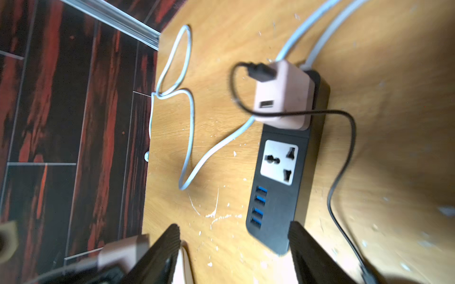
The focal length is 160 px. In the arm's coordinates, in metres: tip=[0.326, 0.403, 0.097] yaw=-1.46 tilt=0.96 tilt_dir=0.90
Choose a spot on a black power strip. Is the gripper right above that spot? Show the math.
Black power strip: at (278, 209)
Going straight down, the gripper lands at: (289, 212)
Offset right in the image ≈ -0.011 m
Offset up in the image ≈ 0.000 m
Image right, in the arm's axes = (cos(yaw), sin(yaw)) = (cos(-1.46), sin(-1.46)) = (0.111, -0.994)
Image up, in the arm's axes = (-sin(yaw), cos(yaw)) = (0.994, 0.111)
Move = offset right × image right + offset up × image up = -0.011 × (0.111, -0.994) + 0.000 × (0.994, 0.111) = (-0.001, 0.011) m
Goal = tip + move = (0.326, 0.403) + (-0.001, 0.011) = (0.325, 0.414) m
Length of the move = √((-0.001)² + 0.011²) = 0.011 m
Lined up (within 0.02 m)? 0.011 < 0.02, so yes
